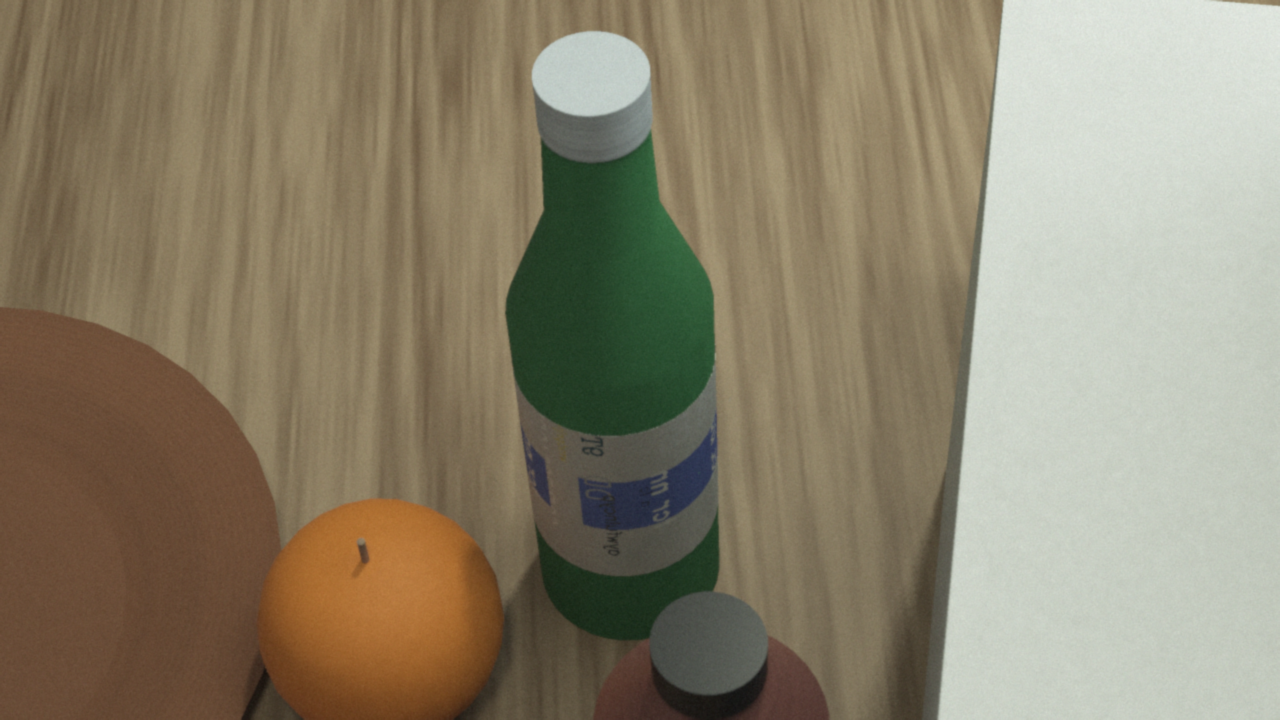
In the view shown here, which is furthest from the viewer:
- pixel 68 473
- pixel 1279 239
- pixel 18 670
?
pixel 68 473

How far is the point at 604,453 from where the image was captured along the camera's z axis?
2.102 ft

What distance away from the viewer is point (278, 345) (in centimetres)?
80.6

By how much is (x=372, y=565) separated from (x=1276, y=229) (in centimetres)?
28.3

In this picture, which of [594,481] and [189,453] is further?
[189,453]

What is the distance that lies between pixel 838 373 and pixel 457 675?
0.196m

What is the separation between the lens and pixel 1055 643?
464mm

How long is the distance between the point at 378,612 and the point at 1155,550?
0.263m

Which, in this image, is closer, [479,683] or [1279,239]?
[1279,239]

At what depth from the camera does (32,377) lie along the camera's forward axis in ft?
2.584

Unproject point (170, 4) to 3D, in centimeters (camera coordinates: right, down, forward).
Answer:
(-19.5, -14.7, 91.9)

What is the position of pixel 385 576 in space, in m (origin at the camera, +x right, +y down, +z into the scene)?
(-0.076, 0.065, 0.661)

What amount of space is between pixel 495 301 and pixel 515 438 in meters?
0.063

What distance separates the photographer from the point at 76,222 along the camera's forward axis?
847 mm

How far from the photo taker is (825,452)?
76.8cm

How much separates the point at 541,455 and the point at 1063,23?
0.199 m

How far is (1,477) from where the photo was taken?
770mm

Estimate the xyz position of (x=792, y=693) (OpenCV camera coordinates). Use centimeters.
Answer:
(4.0, 8.8, 58.1)

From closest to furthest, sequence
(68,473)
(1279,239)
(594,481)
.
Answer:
(1279,239) → (594,481) → (68,473)

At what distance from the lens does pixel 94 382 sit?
0.784 metres

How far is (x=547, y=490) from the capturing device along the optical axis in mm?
673

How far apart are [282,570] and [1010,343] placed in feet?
0.860

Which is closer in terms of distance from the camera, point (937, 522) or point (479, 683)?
point (479, 683)
